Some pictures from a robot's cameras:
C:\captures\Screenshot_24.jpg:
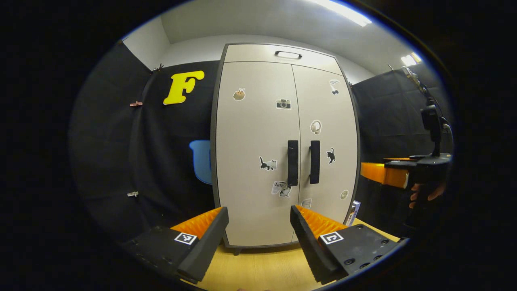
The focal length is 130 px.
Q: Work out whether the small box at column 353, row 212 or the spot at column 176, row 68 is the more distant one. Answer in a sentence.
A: Out of the small box at column 353, row 212 and the spot at column 176, row 68, the one further from the camera is the spot at column 176, row 68.
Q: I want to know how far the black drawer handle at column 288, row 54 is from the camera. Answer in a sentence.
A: Looking through the camera, the black drawer handle at column 288, row 54 is about 15.6 inches away.
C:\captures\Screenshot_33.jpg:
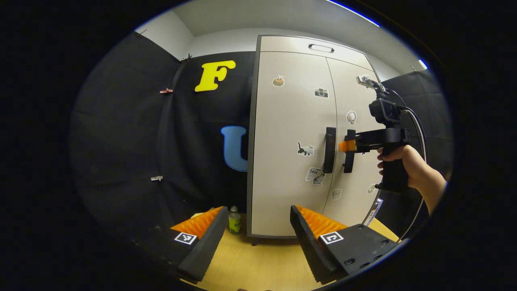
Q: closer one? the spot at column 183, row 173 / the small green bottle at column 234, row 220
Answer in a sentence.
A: Of the small green bottle at column 234, row 220 and the spot at column 183, row 173, the one nearer the lens is the small green bottle at column 234, row 220.
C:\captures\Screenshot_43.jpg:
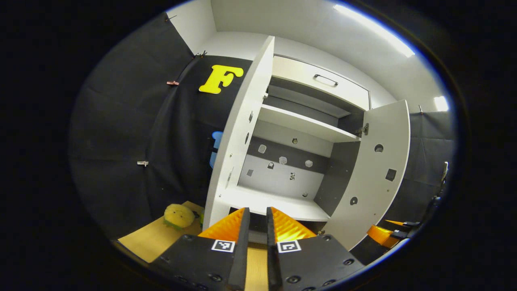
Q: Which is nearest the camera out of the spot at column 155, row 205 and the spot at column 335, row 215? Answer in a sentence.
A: Of the two, the spot at column 155, row 205 and the spot at column 335, row 215, the one nearest the camera is the spot at column 335, row 215.
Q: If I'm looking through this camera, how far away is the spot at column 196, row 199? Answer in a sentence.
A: The z-distance from the camera to the spot at column 196, row 199 is 32.4 inches.
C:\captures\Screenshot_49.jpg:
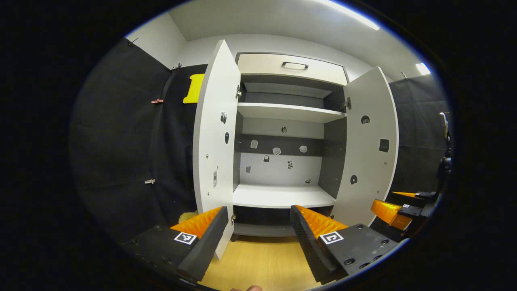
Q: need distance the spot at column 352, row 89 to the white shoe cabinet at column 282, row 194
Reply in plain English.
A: Straight-line distance, the spot at column 352, row 89 to the white shoe cabinet at column 282, row 194: 25.4 inches.
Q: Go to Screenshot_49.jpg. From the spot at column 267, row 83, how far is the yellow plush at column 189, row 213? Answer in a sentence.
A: A string stretched from the spot at column 267, row 83 to the yellow plush at column 189, row 213 would measure 38.7 inches.
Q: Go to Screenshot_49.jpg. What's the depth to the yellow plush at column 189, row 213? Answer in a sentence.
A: Looking through the camera, the yellow plush at column 189, row 213 is about 25.8 inches away.
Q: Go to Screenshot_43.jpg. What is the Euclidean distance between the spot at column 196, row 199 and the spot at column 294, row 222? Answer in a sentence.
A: A straight line from the spot at column 196, row 199 to the spot at column 294, row 222 would be 37.1 inches long.
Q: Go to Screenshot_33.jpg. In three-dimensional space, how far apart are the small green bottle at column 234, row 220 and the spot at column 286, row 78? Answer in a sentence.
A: In the real scene, the small green bottle at column 234, row 220 and the spot at column 286, row 78 are separated by 28.8 inches, point to point.
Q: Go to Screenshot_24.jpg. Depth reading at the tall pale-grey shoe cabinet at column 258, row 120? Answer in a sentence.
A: The tall pale-grey shoe cabinet at column 258, row 120 has a depth from the camera of 15.0 inches.
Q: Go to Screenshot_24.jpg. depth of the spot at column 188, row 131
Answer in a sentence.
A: Relative to the camera, the spot at column 188, row 131 sits at a depth of 28.8 inches.
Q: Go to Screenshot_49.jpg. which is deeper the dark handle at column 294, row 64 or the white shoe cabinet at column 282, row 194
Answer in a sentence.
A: Seen from the camera, of the dark handle at column 294, row 64 and the white shoe cabinet at column 282, row 194 the further one is the white shoe cabinet.
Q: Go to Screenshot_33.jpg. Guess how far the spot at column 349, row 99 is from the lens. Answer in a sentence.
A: The estimated depth of the spot at column 349, row 99 from the camera is 13.2 inches.
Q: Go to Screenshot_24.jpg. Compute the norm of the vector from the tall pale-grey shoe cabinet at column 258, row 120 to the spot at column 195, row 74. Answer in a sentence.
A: The vector from the tall pale-grey shoe cabinet at column 258, row 120 to the spot at column 195, row 74 has a length of 30.9 inches.
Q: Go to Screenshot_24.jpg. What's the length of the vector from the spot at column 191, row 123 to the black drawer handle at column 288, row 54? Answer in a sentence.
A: The distance of the spot at column 191, row 123 from the black drawer handle at column 288, row 54 is about 27.7 inches.
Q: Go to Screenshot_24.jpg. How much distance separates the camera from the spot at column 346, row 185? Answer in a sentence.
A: From the lens, the spot at column 346, row 185 is about 15.7 inches away.
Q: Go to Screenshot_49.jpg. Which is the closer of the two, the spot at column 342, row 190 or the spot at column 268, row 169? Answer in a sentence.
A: Of the spot at column 268, row 169 and the spot at column 342, row 190, the one nearer the lens is the spot at column 342, row 190.
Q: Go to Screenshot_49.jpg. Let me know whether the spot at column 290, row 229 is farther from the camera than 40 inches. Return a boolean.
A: False
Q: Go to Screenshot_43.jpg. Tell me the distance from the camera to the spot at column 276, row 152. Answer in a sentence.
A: The camera's distance to the spot at column 276, row 152 comes out to 28.3 inches.
